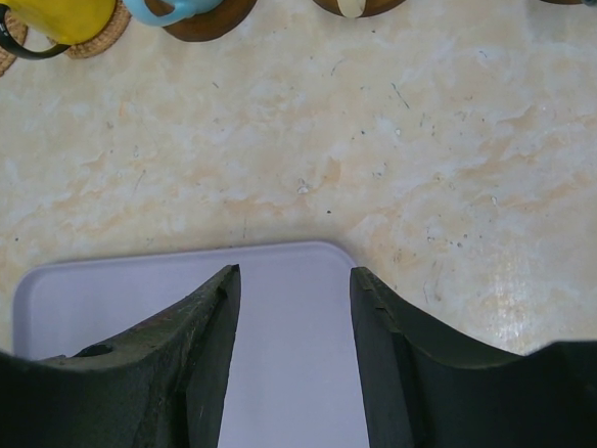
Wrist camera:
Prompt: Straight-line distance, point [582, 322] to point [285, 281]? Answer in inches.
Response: About 8.0 inches.

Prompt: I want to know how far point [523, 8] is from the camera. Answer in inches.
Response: About 11.2 inches.

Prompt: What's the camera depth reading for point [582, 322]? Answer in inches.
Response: About 10.2 inches.

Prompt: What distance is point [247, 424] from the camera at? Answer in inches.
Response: About 12.0 inches.

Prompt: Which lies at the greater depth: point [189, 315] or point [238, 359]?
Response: Point [238, 359].

